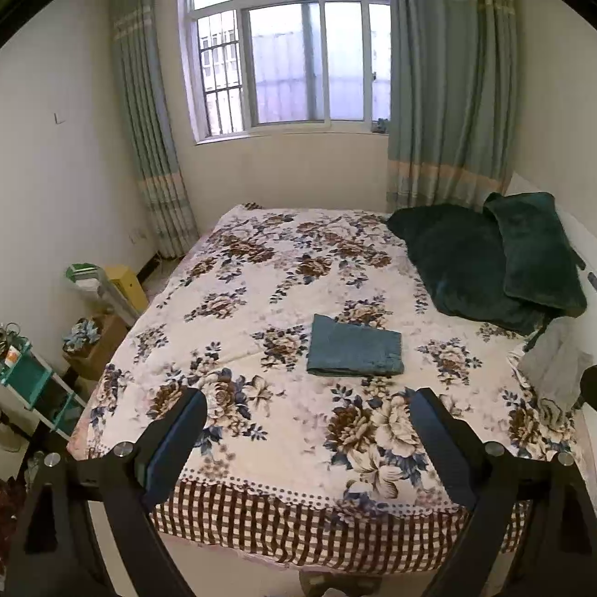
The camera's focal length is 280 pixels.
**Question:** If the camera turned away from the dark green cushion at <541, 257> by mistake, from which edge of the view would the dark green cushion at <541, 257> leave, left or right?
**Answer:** right

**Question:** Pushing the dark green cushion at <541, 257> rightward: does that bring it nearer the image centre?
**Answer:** no

